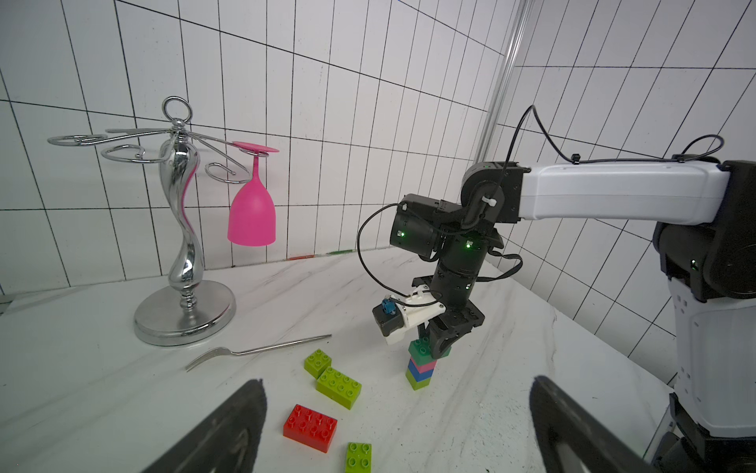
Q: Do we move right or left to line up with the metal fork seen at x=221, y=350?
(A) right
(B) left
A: B
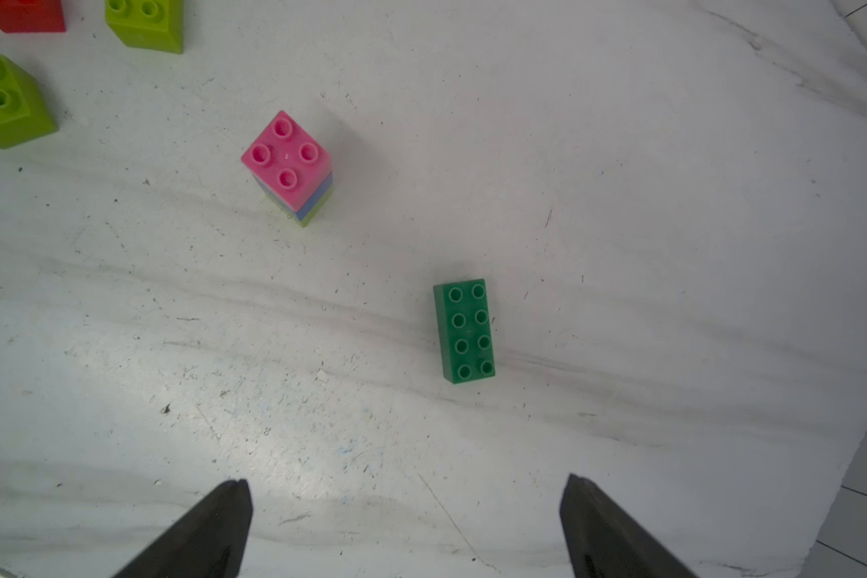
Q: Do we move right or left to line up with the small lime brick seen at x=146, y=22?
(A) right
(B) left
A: B
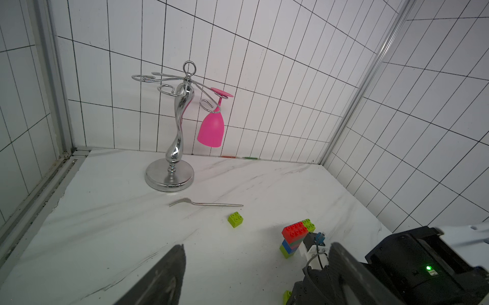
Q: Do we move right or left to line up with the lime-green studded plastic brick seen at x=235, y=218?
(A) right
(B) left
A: B
